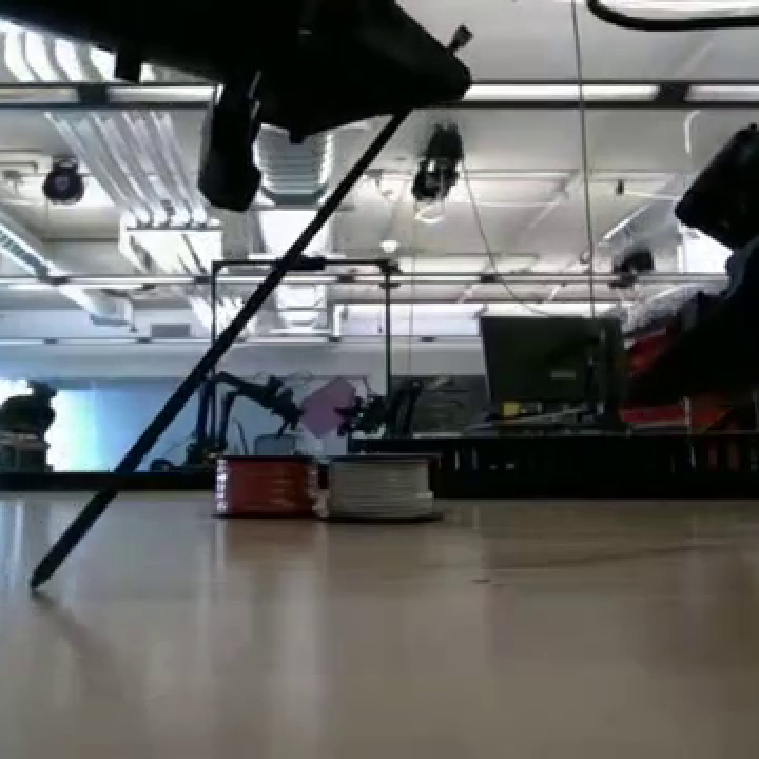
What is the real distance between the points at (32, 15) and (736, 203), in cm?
33.4
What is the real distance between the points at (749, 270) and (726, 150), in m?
0.072
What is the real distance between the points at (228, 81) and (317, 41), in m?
0.049
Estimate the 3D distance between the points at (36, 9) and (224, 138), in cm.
9.5
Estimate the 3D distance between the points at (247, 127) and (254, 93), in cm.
2.2
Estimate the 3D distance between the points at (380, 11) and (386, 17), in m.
0.004
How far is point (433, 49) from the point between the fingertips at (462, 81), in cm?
2.3
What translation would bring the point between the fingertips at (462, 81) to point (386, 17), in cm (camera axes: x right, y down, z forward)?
-3.6, -1.5, -2.5
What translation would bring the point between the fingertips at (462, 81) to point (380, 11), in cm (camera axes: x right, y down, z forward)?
-3.9, -1.7, -2.6
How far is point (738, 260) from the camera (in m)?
0.325
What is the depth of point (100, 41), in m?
0.257
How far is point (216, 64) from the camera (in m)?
0.264
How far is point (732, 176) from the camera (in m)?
0.339
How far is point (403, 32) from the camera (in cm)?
28.3
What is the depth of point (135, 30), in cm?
25.0
